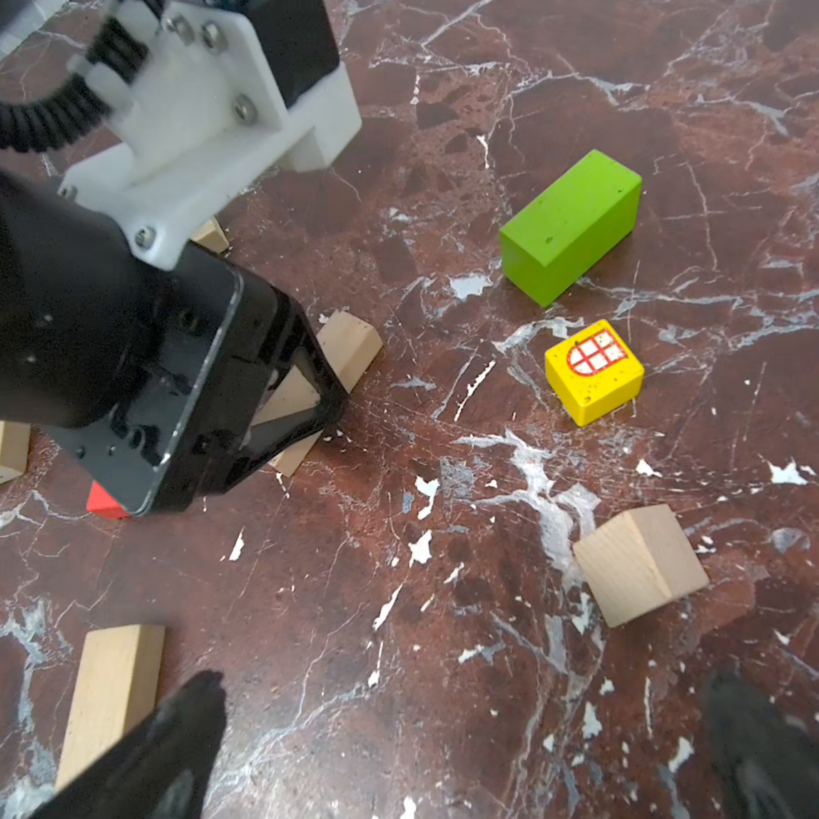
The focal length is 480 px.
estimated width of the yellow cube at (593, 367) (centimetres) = 3.3
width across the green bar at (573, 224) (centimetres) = 3.9
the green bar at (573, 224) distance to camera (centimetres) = 21.0
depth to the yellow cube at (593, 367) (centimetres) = 19.2
